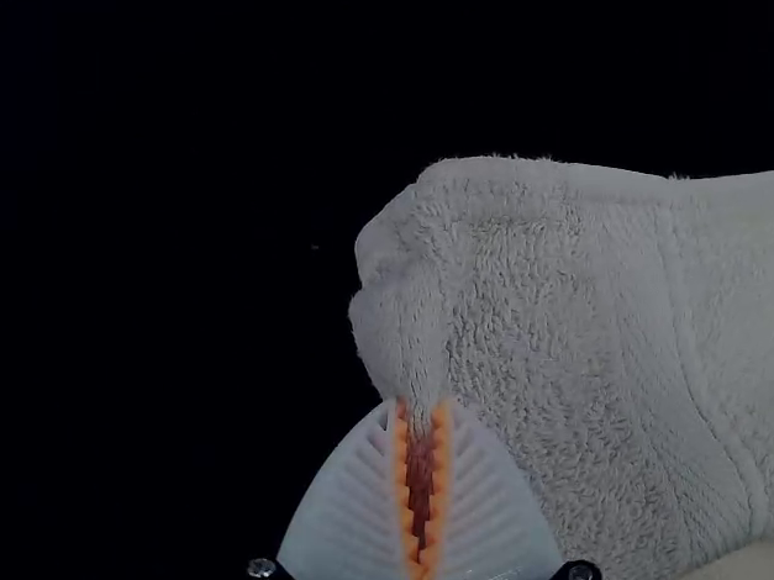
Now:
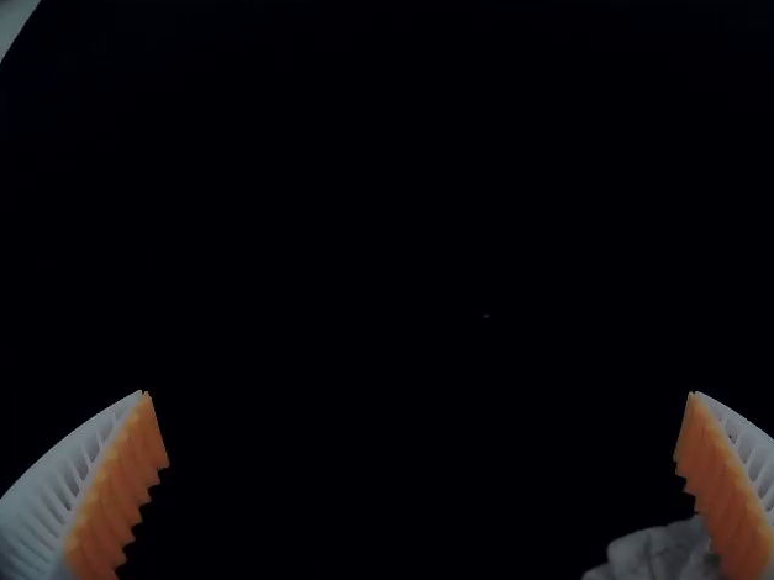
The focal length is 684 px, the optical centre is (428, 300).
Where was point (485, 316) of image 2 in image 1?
[315, 249]
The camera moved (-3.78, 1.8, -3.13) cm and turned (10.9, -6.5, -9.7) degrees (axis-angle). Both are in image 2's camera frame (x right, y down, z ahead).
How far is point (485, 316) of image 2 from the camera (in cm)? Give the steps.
Match in image 1: (315, 249)
Lens distortion: small
With the camera's turn undone = (315, 249) rotated by (-10.9, 6.5, 9.7) degrees = (392, 367)
Disparity in x = 392 − 485 = -93 px
Pixels from centre = 392 − 428 = -36 px
Depth = (focal length × move right − pixels from centre × move ahead) ÷ disparity = (684 × (-3.78) − (-36) × (-3.13)) ÷ (-93) = (-2585.52 − 112.68) ÷ (-93) = -2698.2 ÷ (-93) = 29.0 cm
